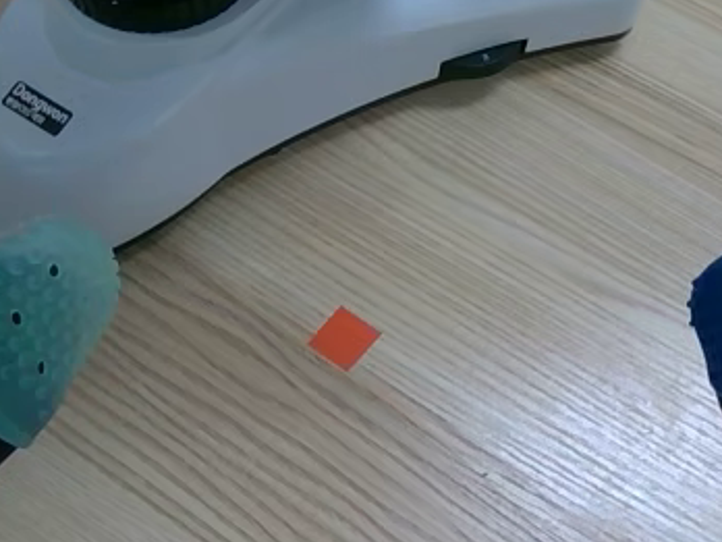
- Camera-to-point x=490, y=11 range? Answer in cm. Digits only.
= 32.9
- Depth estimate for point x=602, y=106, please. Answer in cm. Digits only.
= 36.0
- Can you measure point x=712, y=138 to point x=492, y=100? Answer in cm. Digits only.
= 10.2
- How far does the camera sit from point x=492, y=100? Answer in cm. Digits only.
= 36.0
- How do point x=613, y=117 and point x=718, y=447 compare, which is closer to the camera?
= point x=718, y=447
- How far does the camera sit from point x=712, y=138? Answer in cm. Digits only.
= 35.2
